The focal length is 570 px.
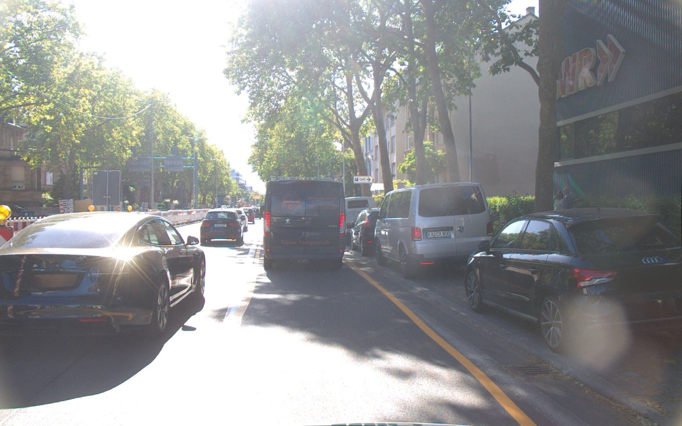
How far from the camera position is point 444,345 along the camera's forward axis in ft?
21.5

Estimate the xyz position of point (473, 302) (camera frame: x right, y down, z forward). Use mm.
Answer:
(1953, 1367, 8806)

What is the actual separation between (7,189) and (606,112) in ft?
196

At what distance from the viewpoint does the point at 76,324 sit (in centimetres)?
552

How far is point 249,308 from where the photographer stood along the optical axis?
8793 millimetres

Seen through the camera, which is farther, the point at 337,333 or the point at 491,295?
the point at 491,295

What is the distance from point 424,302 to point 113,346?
16.6 ft

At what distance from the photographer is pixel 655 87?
1951 centimetres

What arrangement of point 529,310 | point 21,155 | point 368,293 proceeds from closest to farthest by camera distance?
1. point 529,310
2. point 368,293
3. point 21,155

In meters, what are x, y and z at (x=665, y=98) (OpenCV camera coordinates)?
(10.57, -3.49, 18.98)

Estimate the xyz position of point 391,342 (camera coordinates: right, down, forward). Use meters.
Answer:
(0.53, 1.48, 6.72)

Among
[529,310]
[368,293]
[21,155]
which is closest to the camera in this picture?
[529,310]

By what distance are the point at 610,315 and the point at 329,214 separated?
28.6ft

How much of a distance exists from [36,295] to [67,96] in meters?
39.9

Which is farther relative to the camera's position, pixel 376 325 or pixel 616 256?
pixel 376 325

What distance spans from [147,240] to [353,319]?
2981mm

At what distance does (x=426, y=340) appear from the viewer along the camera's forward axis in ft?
22.5

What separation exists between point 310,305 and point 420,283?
3234 mm

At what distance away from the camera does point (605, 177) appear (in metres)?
22.4

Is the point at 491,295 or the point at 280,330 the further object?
the point at 491,295

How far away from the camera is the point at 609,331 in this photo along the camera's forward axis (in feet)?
18.4

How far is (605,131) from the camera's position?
22.4 m

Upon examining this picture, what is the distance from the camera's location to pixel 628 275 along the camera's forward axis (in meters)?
5.61
